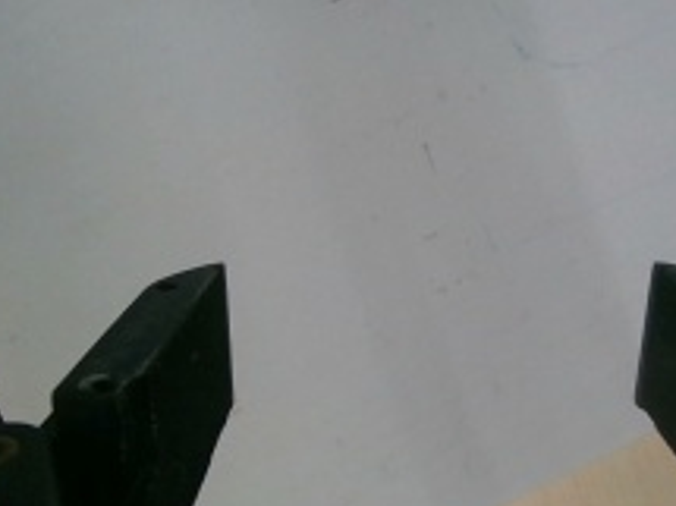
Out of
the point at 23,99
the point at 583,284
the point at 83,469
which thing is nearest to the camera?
the point at 83,469

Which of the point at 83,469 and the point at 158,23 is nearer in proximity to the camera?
the point at 83,469

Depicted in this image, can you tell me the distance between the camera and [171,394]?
0.259ft

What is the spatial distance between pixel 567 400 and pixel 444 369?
0.225 ft

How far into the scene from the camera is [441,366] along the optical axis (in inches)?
13.52

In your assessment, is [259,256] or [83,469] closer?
[83,469]

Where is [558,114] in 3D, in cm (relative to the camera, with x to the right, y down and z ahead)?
(11.4, -7.1, 35.0)

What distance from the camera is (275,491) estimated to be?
0.34 meters

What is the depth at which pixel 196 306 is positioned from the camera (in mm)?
89

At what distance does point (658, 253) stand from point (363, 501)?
0.20 metres

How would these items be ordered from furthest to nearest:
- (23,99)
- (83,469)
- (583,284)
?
(583,284), (23,99), (83,469)

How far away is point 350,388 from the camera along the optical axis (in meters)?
0.34

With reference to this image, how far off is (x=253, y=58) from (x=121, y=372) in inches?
11.20

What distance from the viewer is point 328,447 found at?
1.110 feet

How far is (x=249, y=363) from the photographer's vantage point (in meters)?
0.34

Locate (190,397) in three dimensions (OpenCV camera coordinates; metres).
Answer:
(-0.018, 0.018, 0.086)

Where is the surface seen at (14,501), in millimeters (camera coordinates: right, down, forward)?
(-28, 22, 60)

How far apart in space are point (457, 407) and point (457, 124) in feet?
0.47

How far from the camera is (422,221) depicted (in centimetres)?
34.3

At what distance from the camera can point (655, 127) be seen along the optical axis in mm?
355

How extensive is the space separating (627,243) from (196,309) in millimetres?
315

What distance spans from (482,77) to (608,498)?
9.36 inches

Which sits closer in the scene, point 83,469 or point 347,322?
point 83,469
